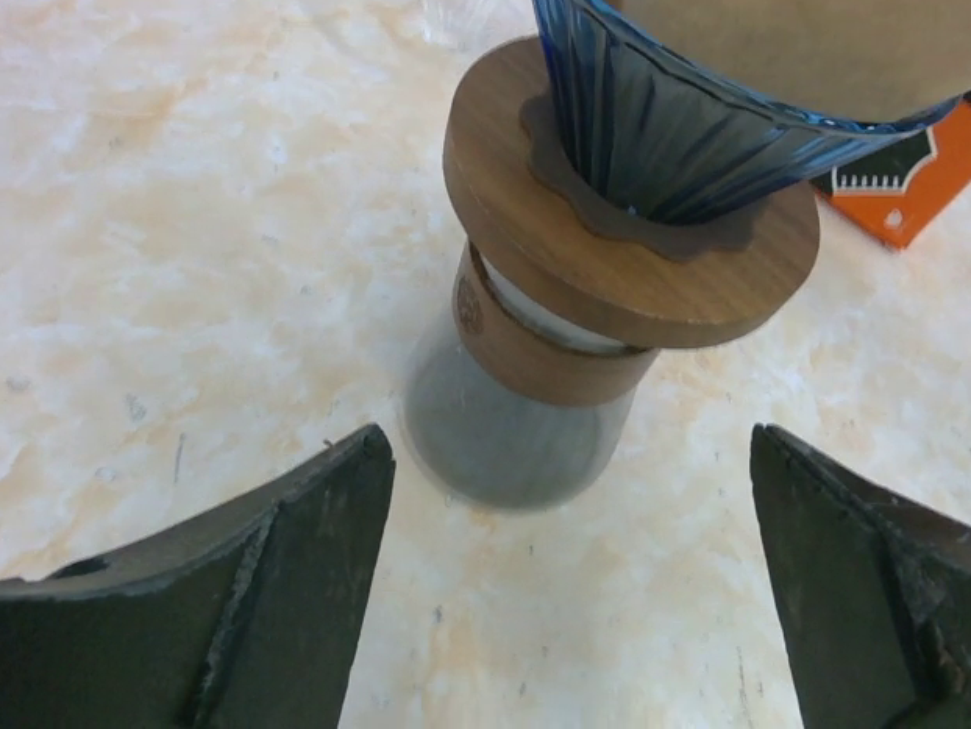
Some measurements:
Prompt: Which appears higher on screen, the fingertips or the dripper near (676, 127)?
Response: The dripper near (676, 127) is higher in the image.

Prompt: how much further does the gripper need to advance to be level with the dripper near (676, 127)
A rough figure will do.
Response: 3 centimeters forward.

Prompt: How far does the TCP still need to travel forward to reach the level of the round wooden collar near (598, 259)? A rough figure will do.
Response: Looks like 3 centimeters.

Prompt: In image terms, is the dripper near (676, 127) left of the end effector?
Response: No.

